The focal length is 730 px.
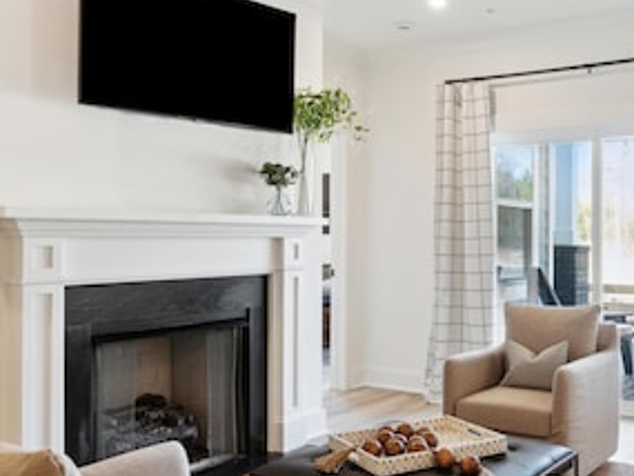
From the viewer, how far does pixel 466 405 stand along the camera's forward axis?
146 inches

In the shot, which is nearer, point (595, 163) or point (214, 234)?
point (214, 234)

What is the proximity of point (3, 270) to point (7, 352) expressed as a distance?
33cm

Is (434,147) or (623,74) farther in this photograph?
(434,147)

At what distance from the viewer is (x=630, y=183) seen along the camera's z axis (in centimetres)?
489

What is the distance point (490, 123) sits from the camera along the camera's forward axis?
209 inches

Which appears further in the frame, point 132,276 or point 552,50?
point 552,50

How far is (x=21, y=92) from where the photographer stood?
3.36 metres

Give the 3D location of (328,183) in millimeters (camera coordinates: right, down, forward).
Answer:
(125, -476, 6456)

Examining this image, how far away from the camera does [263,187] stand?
4.32 meters

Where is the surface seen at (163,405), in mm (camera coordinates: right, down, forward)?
(-753, 860, 3995)

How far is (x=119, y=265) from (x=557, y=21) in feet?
10.9

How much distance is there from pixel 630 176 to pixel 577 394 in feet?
7.12

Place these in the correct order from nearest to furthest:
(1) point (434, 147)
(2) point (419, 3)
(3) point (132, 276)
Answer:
1. (3) point (132, 276)
2. (2) point (419, 3)
3. (1) point (434, 147)

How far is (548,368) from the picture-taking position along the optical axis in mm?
3768

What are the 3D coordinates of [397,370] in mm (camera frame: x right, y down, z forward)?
(665, 1070, 5916)

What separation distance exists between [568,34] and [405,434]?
11.2 feet

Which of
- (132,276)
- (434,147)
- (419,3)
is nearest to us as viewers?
(132,276)

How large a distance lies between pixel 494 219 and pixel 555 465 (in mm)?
2915

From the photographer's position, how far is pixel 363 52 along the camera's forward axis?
5.99 m

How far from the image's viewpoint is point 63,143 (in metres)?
3.49

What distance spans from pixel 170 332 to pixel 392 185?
2665mm

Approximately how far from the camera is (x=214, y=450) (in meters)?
4.12
